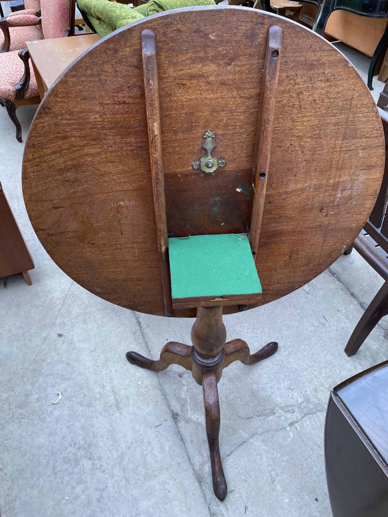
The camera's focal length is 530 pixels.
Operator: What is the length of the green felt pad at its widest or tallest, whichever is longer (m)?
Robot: Approx. 0.21 metres.
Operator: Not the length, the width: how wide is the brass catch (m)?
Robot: Approx. 0.07 metres.
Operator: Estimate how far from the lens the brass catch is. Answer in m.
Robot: Approx. 1.23 metres.
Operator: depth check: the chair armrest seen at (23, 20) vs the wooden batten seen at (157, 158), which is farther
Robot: The chair armrest.
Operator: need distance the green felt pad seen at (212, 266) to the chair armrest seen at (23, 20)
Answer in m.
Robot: Approx. 3.29 metres.
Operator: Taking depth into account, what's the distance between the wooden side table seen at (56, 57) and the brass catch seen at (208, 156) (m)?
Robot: Approx. 2.07 metres.
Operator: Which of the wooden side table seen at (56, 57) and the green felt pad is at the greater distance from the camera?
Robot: The wooden side table.
